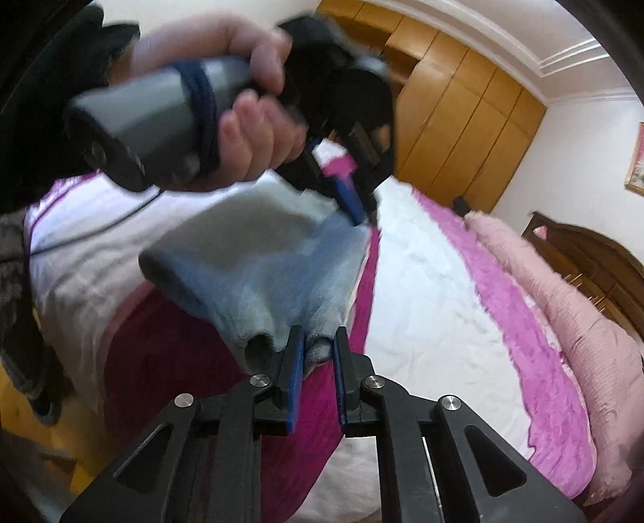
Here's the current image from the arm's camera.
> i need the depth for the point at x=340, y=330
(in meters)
0.114 m.
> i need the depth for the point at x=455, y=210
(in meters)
2.451 m.
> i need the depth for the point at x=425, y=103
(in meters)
2.065 m.
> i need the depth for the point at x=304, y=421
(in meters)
0.133 m.
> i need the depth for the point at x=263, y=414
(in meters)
0.065 m.
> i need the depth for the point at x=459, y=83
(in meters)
1.811 m.
